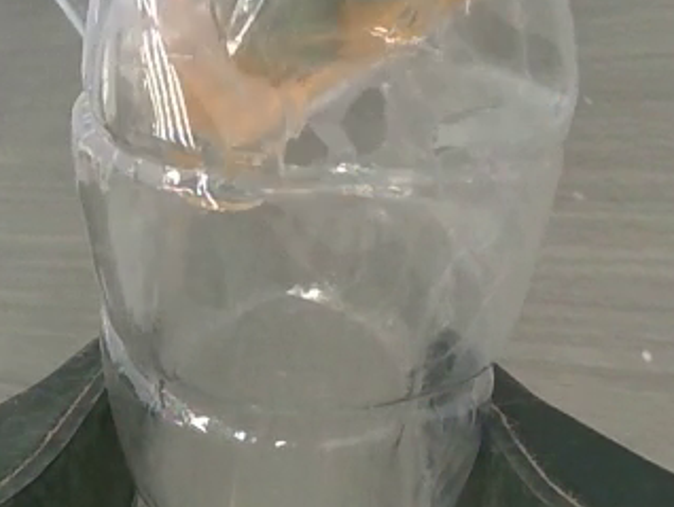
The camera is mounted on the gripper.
Along the viewing direction, how far away is point (380, 90)? Round it. Reply in plain English.
Depth: 8 cm.
Along the viewing direction, how far away is point (594, 234)? Round it. Reply in plain English.
Depth: 37 cm.
Along the viewing direction, how far away is point (140, 77)? Round it. Reply in plain English.
Depth: 8 cm.
Along the viewing direction, how far away is point (302, 429)? Round it. Reply in plain English.
Depth: 9 cm.
Along the viewing direction, how far away is point (327, 35)? Round it. Reply in plain English.
Depth: 8 cm.
Along the viewing direction, how far away is point (30, 62)? Round it. Reply in plain English.
Depth: 72 cm.
